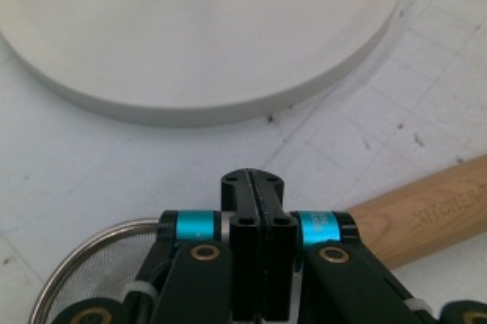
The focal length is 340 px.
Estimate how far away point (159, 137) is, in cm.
13.9
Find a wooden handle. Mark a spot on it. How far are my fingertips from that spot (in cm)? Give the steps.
Where the fingertips would meet: at (246, 206), depth: about 11.4 cm
Wooden handle: at (457, 203), depth: about 11.1 cm
Ahead = object depth - fingertip depth = 11.1 - 11.4 = -0.3 cm
Right of the fingertips: about 6.9 cm
Down from the fingertips: about -0.1 cm
Total distance = sqrt(ahead^2 + right^2 + down^2) = sqrt((-0.3)^2 + 6.9^2 + (-0.1)^2) = 6.9 cm
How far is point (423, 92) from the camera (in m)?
0.143
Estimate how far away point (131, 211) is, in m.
0.128
